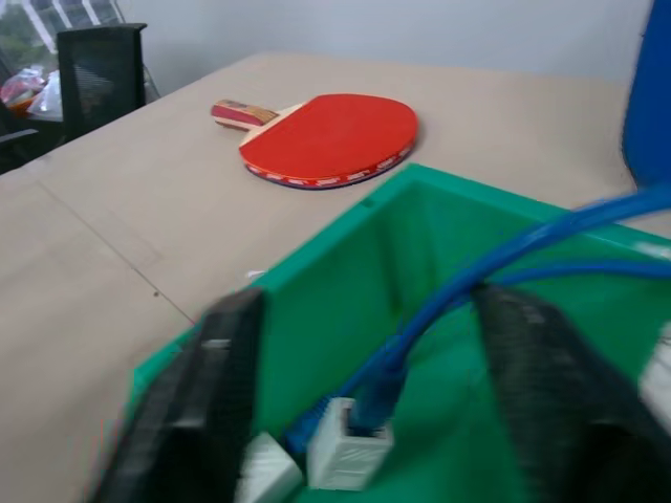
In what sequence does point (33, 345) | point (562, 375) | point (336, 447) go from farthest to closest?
point (33, 345), point (336, 447), point (562, 375)

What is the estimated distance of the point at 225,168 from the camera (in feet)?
1.302

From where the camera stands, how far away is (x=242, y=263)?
0.916ft

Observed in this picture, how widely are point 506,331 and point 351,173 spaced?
0.258 metres

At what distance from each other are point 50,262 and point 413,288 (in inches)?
11.96

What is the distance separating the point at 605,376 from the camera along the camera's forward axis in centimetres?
6.5

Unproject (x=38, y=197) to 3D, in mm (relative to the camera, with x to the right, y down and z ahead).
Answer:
(-318, -59, 446)

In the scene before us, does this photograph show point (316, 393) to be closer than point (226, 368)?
No

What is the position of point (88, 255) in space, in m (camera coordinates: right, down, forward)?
(-0.196, 0.003, 0.333)

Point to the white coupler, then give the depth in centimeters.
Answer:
(351, 457), 13.3 centimeters

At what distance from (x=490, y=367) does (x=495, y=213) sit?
0.278 ft

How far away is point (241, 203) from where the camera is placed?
34.1 centimetres

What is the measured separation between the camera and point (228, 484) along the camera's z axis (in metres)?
0.067

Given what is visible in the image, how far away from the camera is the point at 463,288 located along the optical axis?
3.66 inches

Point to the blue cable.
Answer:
(484, 262)

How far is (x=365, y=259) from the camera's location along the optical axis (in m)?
0.169

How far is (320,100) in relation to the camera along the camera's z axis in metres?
0.445

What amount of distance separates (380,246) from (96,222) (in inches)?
12.05

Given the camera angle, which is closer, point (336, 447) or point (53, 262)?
point (336, 447)
